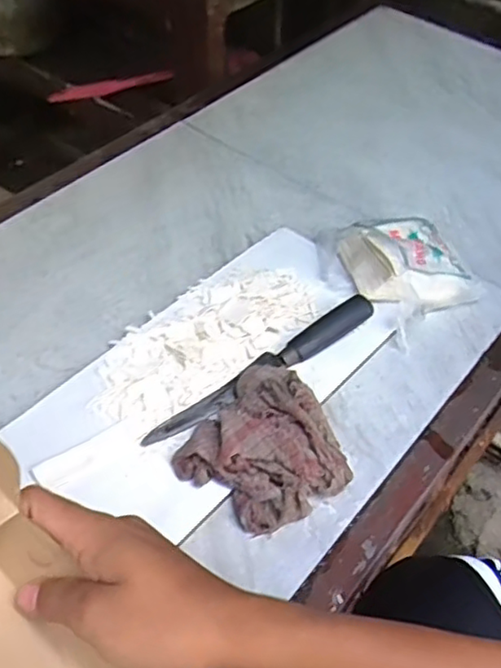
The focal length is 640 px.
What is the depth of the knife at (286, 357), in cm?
58.0
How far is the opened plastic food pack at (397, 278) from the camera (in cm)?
66.7
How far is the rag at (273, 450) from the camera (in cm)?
52.9
